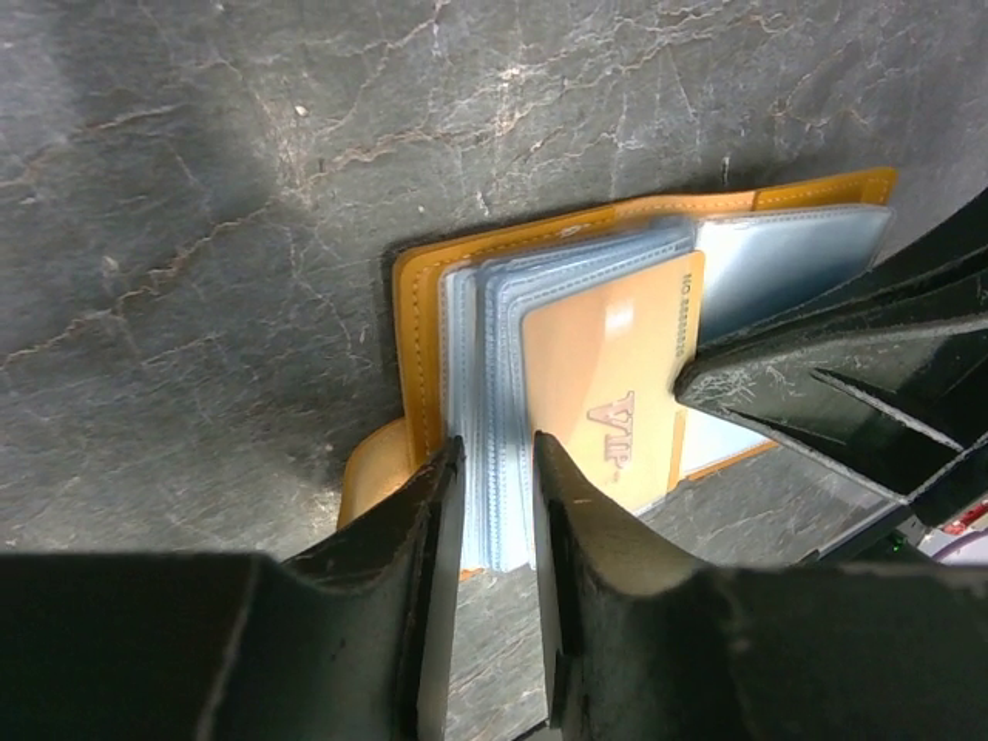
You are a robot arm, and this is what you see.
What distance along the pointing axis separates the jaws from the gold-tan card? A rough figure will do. Along where the gripper points, the separation between its tips and the gold-tan card is 2 cm.
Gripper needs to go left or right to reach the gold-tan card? Aligning the TCP with the gold-tan card requires a shift to the right.
